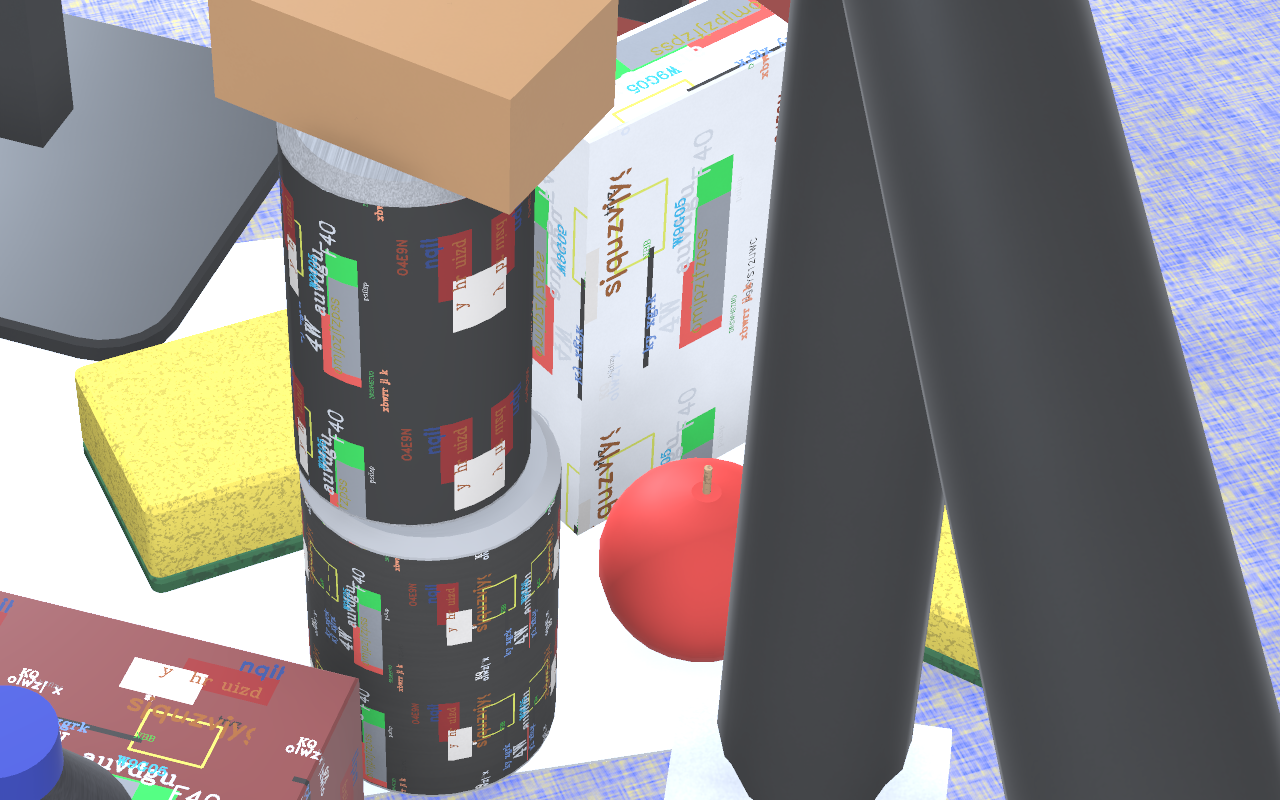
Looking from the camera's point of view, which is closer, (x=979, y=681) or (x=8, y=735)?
(x=8, y=735)

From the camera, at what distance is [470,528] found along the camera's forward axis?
84.0 centimetres

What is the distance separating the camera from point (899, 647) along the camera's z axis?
2.202 feet

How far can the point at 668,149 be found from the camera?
2.978 feet

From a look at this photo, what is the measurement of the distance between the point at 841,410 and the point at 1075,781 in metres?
0.19

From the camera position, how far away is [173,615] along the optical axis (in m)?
0.96

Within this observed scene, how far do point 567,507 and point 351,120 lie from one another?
25.9cm

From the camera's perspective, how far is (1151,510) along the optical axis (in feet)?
1.58

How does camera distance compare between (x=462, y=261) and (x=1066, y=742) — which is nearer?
(x=1066, y=742)

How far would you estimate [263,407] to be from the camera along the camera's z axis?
0.98 metres

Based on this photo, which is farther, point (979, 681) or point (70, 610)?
point (979, 681)

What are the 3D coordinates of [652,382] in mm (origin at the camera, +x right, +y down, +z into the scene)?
(4, -6, 971)

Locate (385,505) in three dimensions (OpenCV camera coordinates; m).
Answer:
(-0.069, 0.029, 0.829)

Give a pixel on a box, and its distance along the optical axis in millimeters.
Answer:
[658,254], 934 millimeters

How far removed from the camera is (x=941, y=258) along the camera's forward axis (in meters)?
0.52

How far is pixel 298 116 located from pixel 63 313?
0.31 m

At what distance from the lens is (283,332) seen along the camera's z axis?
39.50 inches

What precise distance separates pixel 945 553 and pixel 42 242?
344mm
